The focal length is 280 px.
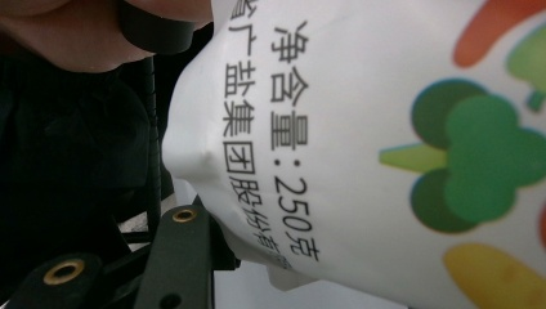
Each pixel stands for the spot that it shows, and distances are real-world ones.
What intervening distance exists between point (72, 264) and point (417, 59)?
0.301 feet

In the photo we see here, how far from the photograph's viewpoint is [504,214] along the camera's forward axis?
4.3cm

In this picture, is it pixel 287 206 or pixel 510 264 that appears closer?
pixel 510 264

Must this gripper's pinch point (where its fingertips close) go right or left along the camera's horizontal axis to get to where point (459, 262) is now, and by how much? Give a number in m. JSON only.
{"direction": "right", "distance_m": 0.024}

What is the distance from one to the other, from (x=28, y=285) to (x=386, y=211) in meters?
0.08

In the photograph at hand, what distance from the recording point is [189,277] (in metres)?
0.07

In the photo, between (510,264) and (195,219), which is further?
(195,219)

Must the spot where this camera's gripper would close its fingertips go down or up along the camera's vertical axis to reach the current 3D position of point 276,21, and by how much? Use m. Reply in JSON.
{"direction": "up", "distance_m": 0.035}

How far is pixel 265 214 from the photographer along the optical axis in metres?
0.07

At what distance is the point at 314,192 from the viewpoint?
59 mm

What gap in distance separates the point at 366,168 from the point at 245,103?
0.101 feet

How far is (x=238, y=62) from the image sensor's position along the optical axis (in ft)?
0.22

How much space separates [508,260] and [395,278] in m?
0.02

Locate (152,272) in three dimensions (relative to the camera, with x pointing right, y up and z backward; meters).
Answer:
(-0.029, -0.029, -0.068)

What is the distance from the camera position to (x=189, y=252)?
0.248 ft

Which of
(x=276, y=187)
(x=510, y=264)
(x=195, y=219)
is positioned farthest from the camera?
(x=195, y=219)

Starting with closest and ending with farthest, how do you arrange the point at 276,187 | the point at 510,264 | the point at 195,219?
the point at 510,264 → the point at 276,187 → the point at 195,219

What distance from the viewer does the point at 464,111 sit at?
0.140ft

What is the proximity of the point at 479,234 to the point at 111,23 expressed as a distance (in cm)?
14.2

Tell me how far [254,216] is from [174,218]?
0.03 m

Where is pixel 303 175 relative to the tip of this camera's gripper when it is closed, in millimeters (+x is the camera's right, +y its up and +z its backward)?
(-2, 2, 53)

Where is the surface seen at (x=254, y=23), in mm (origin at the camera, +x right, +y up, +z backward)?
(-4, 30, -63)

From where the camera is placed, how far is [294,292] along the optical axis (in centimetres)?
17.2

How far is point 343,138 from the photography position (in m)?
0.05

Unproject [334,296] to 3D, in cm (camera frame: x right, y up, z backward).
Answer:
(3.5, -8.1, -15.8)

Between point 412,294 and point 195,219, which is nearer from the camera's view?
point 412,294

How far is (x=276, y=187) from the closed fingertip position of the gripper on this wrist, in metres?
0.05
